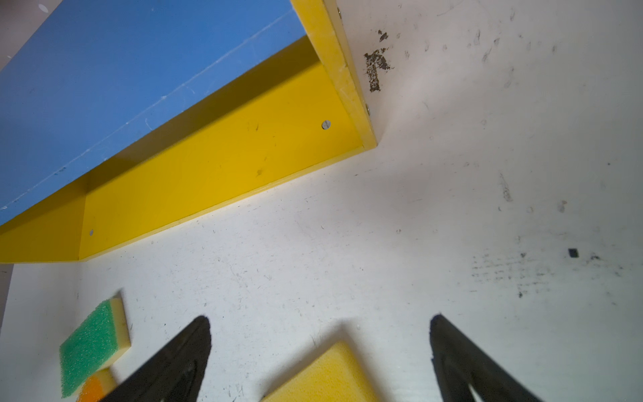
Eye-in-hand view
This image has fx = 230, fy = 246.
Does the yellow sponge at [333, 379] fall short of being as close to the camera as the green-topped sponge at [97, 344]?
no

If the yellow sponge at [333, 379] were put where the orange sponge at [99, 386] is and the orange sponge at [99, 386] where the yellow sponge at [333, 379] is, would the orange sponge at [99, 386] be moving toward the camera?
yes

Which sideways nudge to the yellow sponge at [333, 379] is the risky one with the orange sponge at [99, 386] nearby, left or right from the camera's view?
left

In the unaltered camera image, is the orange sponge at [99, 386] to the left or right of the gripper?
left

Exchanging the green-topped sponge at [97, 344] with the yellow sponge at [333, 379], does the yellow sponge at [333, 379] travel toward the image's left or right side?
left

